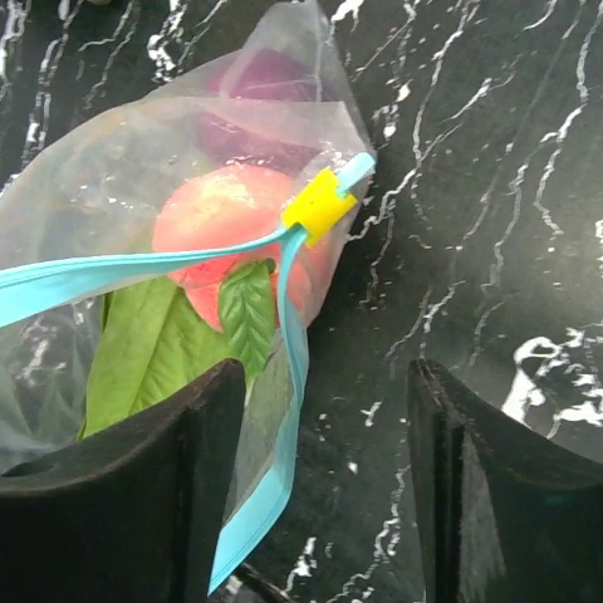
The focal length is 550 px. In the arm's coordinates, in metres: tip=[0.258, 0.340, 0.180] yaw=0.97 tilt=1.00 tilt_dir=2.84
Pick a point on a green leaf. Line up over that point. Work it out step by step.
Green leaf: at (240, 325)
Where the gripper would land: (455, 353)
Gap right in the image ≈ -0.046 m
Gap up in the image ≈ 0.014 m
Image right, in the arm's axes = (cos(yaw), sin(yaw)) = (cos(0.97), sin(0.97)) = (0.565, 0.825)
Image up, in the arm's axes = (-sin(yaw), cos(yaw)) = (-0.825, 0.565)
Move = gap right × image right + gap up × image up = -0.046 × (0.565, 0.825) + 0.014 × (-0.825, 0.565) = (-0.038, -0.030) m
New position = tip + move = (0.258, 0.340) + (-0.038, -0.030) = (0.220, 0.310) m
Distance to move = √((-0.038)² + (-0.030)²) = 0.048 m
Lined up to begin with (within 0.02 m)? 0.048 ≥ 0.02, so no
